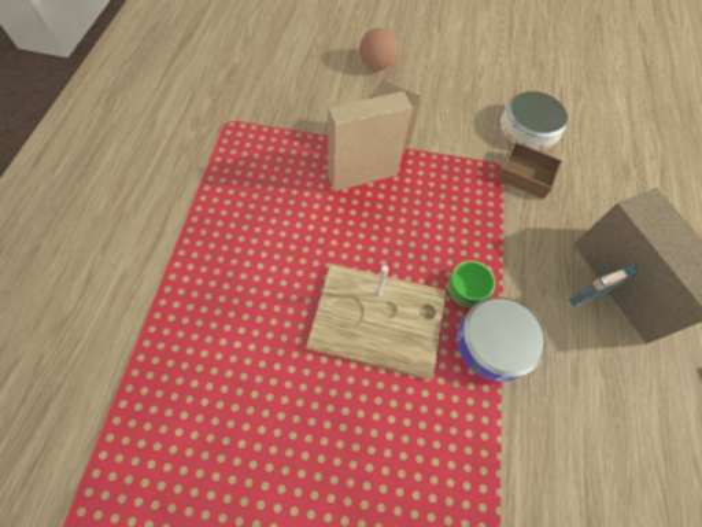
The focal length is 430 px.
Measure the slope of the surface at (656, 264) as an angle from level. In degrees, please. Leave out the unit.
89
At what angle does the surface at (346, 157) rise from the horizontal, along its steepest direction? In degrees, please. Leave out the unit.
90
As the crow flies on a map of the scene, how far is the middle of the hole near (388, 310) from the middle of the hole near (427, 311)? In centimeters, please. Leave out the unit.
4.3
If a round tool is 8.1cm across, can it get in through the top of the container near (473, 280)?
No
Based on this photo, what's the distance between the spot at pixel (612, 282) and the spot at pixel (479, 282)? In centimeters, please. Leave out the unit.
13.3
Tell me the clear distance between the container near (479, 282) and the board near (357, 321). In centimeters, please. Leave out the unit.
0.6
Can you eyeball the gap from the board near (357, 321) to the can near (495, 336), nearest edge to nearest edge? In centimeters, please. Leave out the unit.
2.0
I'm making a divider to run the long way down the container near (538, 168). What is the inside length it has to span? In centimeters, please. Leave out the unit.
6.2
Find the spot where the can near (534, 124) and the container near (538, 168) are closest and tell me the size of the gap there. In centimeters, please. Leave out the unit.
1.4
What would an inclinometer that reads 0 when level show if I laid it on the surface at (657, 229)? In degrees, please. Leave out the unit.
0
